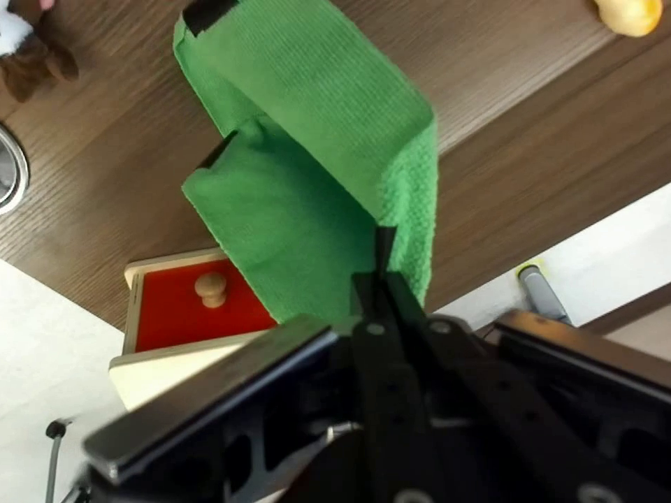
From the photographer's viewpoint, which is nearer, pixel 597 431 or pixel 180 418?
pixel 180 418

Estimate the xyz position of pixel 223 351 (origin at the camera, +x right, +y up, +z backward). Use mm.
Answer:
(-82, -73, -368)

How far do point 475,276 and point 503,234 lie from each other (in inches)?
2.04

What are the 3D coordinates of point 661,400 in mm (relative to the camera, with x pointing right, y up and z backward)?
(63, -29, -104)

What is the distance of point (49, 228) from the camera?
1.271 feet

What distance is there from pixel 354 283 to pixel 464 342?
49 mm

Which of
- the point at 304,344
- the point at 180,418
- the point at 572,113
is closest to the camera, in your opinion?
the point at 180,418

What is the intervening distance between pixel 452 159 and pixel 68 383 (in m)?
1.485

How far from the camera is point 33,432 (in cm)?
161.5

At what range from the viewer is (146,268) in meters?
0.422

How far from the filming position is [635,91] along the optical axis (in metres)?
0.396

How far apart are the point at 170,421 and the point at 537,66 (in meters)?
0.367

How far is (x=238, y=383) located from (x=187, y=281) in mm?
338

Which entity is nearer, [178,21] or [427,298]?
[178,21]

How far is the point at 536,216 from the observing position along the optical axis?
0.463 metres

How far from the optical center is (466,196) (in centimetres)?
43.5

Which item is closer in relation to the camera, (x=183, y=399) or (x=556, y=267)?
(x=183, y=399)

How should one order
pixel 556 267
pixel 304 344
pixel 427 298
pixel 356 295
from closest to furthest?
pixel 304 344
pixel 356 295
pixel 427 298
pixel 556 267

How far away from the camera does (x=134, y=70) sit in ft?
1.057

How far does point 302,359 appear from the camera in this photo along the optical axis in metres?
0.112

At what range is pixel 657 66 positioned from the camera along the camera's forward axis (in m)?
0.386

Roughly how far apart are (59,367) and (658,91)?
153.8 cm

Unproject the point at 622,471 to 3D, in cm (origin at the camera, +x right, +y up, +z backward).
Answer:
(4.2, -3.2, -7.8)
